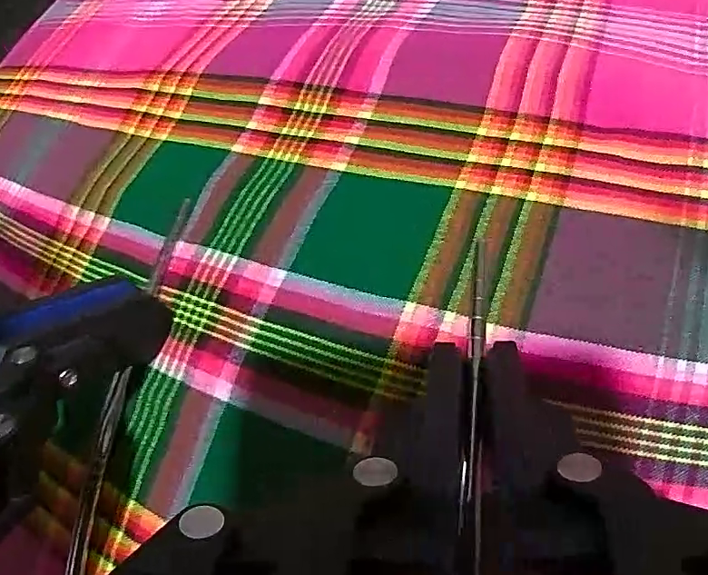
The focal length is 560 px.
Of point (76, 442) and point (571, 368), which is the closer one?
point (571, 368)

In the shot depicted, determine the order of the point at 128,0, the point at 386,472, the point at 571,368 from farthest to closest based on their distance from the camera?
the point at 128,0 > the point at 571,368 > the point at 386,472

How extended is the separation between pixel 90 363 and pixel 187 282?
0.044 meters

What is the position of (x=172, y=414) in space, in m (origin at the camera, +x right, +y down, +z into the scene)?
(-0.050, 0.035, 0.145)

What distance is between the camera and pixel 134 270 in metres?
0.172

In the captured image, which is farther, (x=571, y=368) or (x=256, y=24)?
(x=256, y=24)

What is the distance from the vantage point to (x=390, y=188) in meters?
0.157

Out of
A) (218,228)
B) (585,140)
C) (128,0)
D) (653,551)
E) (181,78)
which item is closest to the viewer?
(653,551)

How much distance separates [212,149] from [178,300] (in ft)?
0.186

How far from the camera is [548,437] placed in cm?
8.6

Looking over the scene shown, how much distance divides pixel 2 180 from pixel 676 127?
0.275 meters

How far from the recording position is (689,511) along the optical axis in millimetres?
65

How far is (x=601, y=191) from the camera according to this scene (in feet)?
0.447

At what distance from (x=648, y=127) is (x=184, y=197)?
5.81 inches

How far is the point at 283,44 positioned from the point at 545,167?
11.6cm

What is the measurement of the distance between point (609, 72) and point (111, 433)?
0.187 meters

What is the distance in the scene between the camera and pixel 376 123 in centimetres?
17.0

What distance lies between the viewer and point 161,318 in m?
0.153

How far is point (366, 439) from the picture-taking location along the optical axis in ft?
0.420

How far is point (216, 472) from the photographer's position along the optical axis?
13.5cm

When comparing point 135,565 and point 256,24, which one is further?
point 256,24

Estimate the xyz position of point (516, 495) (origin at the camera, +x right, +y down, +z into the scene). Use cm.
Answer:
(2.2, 3.1, 7.6)

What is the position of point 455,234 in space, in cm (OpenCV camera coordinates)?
(2.6, -1.4, 14.5)
